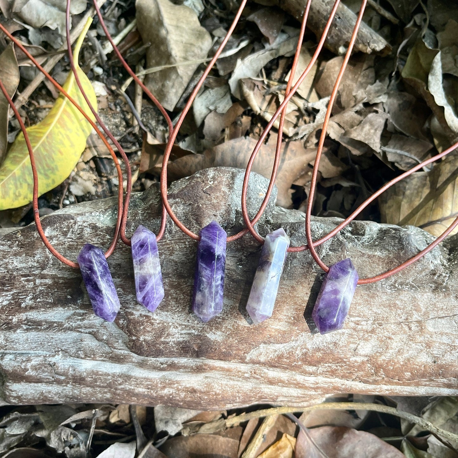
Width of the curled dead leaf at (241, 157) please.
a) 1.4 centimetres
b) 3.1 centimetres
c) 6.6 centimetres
b) 3.1 centimetres
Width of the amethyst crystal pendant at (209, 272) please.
1.0 centimetres
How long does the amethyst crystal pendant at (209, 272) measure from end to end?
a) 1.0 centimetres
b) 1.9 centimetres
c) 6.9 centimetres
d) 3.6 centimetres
d) 3.6 centimetres
